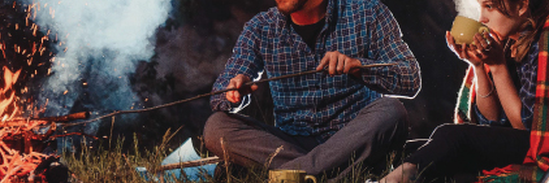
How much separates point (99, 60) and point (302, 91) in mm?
4531

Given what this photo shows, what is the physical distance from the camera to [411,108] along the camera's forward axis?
411 inches

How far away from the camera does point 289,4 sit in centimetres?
419

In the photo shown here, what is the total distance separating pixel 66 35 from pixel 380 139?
461 cm

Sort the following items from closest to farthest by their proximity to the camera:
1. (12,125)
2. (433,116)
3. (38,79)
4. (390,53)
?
(12,125) → (390,53) → (38,79) → (433,116)

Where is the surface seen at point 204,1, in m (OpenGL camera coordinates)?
(-0.87, 1.15, -10.30)

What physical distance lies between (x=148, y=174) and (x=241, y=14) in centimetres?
686

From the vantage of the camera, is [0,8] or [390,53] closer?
[390,53]

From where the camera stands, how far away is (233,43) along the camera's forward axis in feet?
33.5

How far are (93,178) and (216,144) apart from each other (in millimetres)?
608

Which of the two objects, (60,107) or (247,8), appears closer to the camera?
(60,107)

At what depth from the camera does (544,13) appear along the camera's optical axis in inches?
138

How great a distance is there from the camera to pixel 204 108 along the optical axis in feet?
31.9

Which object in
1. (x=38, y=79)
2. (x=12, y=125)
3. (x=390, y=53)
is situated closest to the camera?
(x=12, y=125)

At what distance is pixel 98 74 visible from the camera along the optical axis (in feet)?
27.9

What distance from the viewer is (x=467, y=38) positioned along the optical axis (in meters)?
3.49

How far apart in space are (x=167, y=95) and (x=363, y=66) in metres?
5.85

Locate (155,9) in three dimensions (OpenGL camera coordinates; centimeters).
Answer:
(-129, 91, -898)

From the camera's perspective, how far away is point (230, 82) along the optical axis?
3.95 m

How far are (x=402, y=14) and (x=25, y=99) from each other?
5339mm

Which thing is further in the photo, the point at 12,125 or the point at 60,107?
the point at 60,107

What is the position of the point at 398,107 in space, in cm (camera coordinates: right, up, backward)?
(60, -8, -384)

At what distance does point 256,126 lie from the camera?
4.02 m
